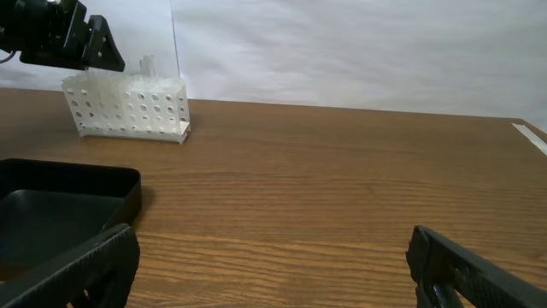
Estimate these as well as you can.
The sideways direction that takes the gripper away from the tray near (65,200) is right.
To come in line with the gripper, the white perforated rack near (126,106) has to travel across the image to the right.
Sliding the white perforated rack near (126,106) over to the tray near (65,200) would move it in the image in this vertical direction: down.
